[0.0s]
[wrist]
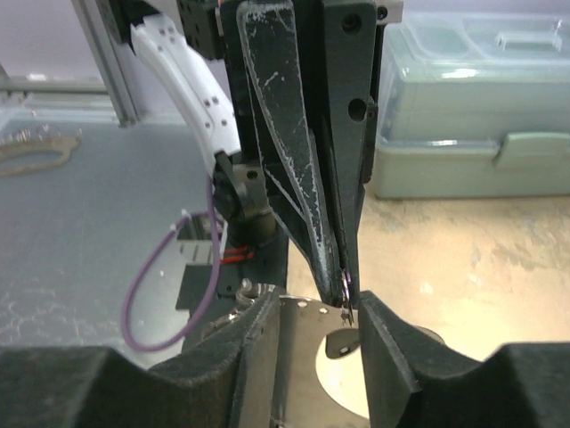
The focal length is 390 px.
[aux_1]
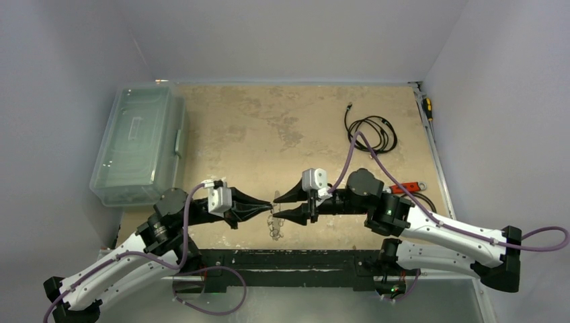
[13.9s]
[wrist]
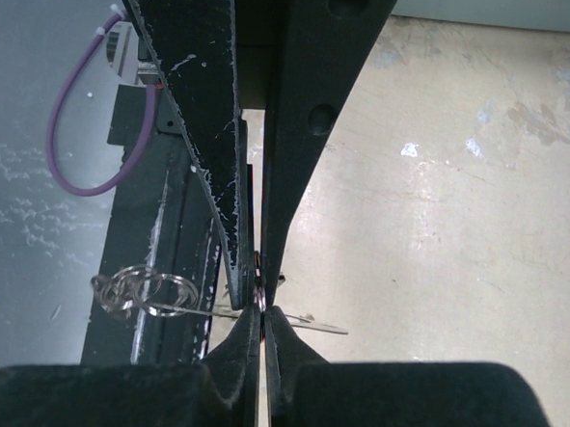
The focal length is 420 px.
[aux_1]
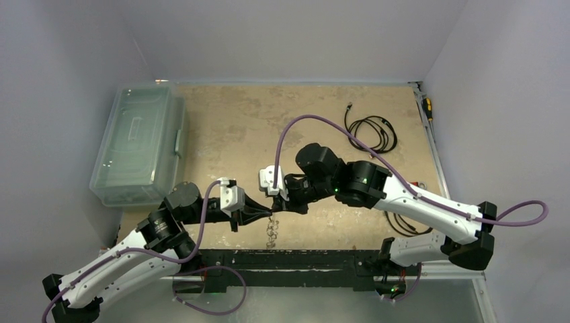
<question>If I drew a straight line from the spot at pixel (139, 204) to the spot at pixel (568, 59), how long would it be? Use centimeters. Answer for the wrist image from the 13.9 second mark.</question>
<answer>49.9 centimeters</answer>
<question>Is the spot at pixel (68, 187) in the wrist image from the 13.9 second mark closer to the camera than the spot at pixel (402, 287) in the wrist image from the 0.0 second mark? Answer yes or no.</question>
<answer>yes</answer>
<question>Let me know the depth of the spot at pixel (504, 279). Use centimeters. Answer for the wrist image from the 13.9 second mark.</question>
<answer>42.4 centimeters</answer>
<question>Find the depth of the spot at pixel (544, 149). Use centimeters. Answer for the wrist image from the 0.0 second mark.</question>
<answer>48.1 centimeters</answer>
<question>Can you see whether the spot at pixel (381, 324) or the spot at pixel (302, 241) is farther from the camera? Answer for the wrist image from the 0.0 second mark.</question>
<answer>the spot at pixel (302, 241)</answer>
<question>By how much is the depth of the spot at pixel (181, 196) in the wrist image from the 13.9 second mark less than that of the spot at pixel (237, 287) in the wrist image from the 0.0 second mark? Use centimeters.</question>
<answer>7.3 centimeters</answer>
